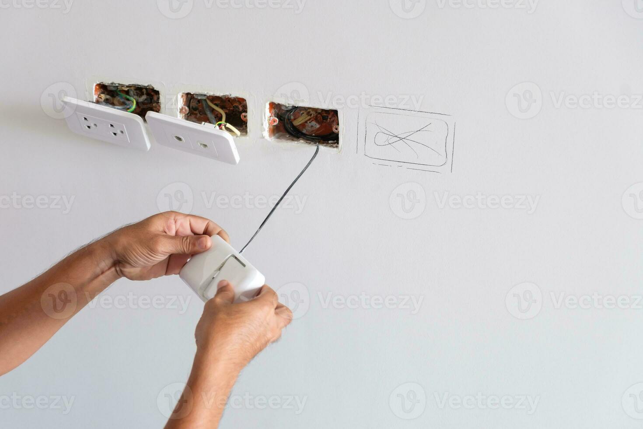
Depth estimate for the white wall socket plate at <193, 138>, please. Answer in cm. Round it.
approx. 77 centimeters
Say the depth of the black electrical cable at <283, 197>. Answer in cm. Round it.
approx. 84 centimeters
If I'm looking through this camera, how far away is the spot at pixel <551, 279> (cm)? Round it.
approx. 84 centimeters
How far is the spot at pixel <364, 324> from me, looking through this camera (cm)? Round it.
approx. 87 centimeters
distance from camera to the spot at pixel <557, 129> (cm)? Round it.
approx. 80 centimeters
